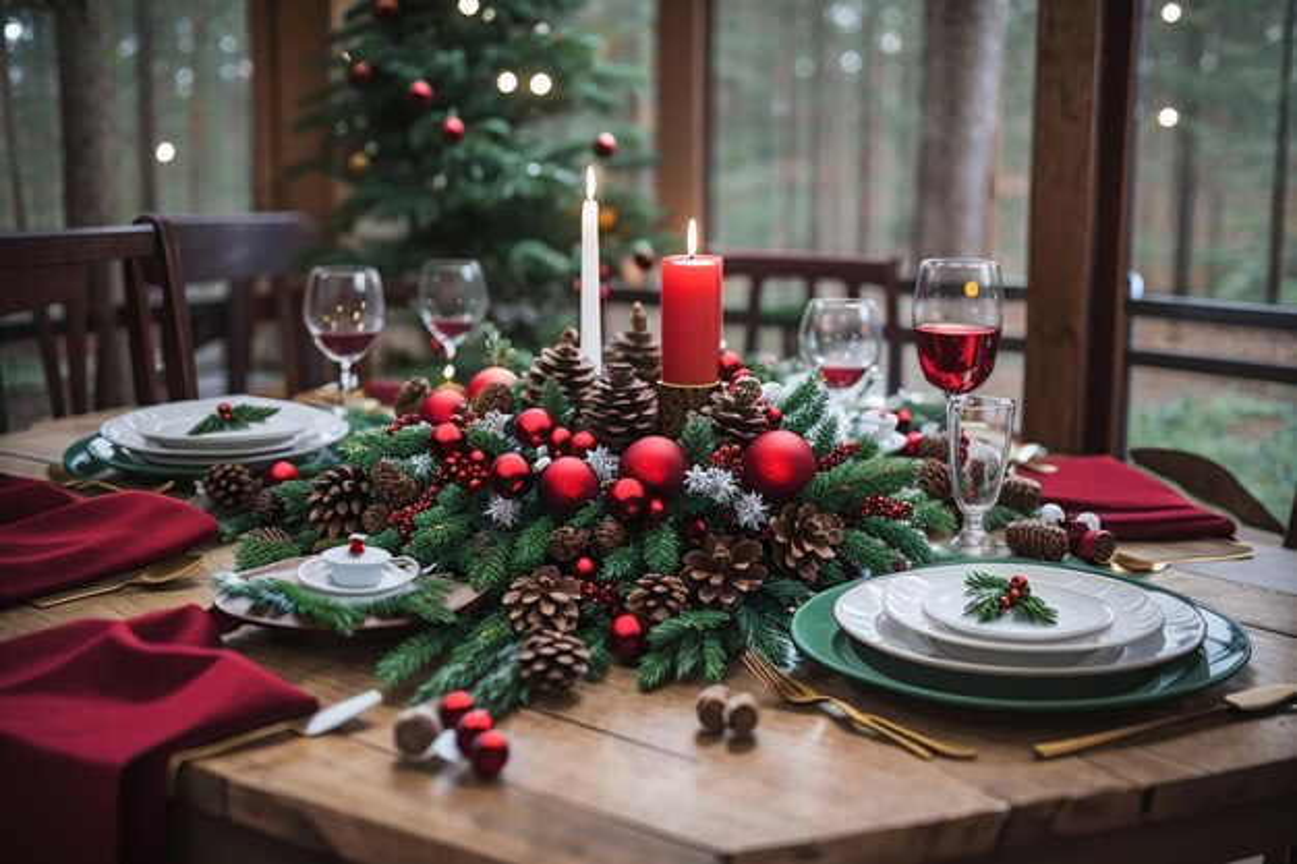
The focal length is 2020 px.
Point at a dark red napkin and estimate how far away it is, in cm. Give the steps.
Location: (1128, 500)
Endpoints: (1030, 475), (1233, 533)
Span in pixels = √((1233 - 1030)² + (533 - 475)²) = 211 px
Physical span ≈ 19.7 cm
Distance = focal length · physical span / span in pixels = 2020 · 19.7 / 211 = 188.6 cm
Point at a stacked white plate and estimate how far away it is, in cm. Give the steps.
Location: (1012, 637)
Endpoints: (833, 612), (1202, 632)
Span in pixels = √((1202 - 833)² + (632 - 612)²) = 370 px
Physical span ≈ 26.3 cm
Distance = focal length · physical span / span in pixels = 2020 · 26.3 / 370 = 143.6 cm
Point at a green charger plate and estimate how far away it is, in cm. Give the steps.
Location: (1020, 688)
Endpoints: (796, 643), (1240, 668)
Span in pixels = √((1240 - 796)² + (668 - 643)²) = 445 px
Physical span ≈ 30.9 cm
Distance = focal length · physical span / span in pixels = 2020 · 30.9 / 445 = 140.3 cm
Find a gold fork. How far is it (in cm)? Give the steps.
Location: (852, 711)
Endpoints: (744, 664), (974, 757)
Span in pixels = √((974 - 744)² + (757 - 664)²) = 248 px
Physical span ≈ 17.3 cm
Distance = focal length · physical span / span in pixels = 2020 · 17.3 / 248 = 140.9 cm
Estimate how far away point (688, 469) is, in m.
1.593
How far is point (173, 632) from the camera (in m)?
1.450
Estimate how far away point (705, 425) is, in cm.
160.2
